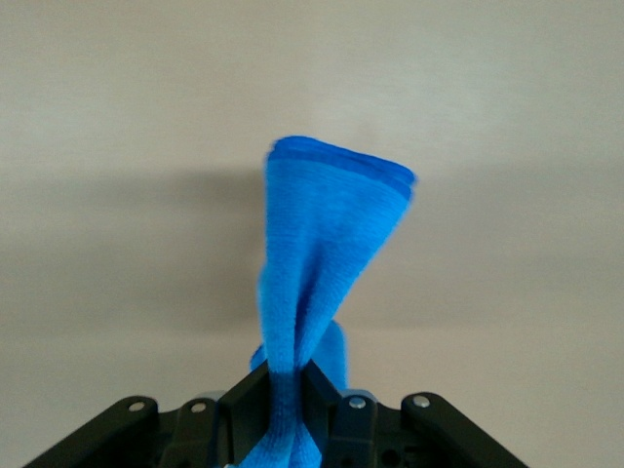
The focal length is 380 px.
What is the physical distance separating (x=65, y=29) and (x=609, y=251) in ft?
1.677

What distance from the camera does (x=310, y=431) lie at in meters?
0.096

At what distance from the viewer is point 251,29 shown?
30.8 cm

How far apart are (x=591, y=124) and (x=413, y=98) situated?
152 mm

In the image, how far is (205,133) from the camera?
0.327 metres

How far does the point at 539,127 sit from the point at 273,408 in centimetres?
31.5

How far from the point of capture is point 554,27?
30.0 centimetres

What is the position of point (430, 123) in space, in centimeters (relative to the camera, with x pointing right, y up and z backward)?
(9.9, 9.5, -32.0)

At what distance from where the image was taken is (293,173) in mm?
149

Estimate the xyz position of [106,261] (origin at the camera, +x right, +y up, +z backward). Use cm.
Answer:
(-19.7, -2.5, -35.7)

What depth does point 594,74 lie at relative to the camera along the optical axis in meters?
0.307

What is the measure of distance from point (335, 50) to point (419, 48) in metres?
0.069

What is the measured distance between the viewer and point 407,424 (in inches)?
4.08

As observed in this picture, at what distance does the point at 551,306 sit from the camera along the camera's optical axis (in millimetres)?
352

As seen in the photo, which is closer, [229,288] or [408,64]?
[408,64]

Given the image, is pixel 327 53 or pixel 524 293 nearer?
pixel 327 53

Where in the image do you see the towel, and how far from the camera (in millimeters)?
(327, 244), 148 millimeters

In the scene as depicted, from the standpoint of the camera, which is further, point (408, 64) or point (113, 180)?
point (113, 180)
